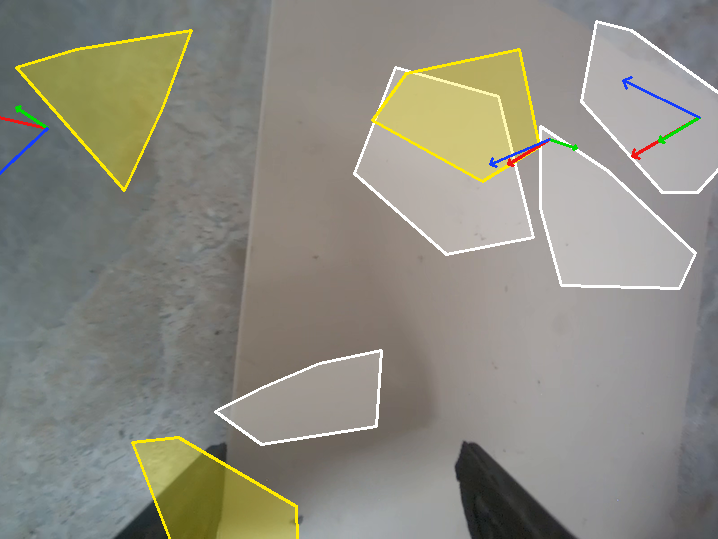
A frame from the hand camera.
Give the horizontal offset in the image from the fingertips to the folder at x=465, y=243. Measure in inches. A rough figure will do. Right: 2 inches
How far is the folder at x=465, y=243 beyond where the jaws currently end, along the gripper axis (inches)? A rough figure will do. Approx. 2 inches
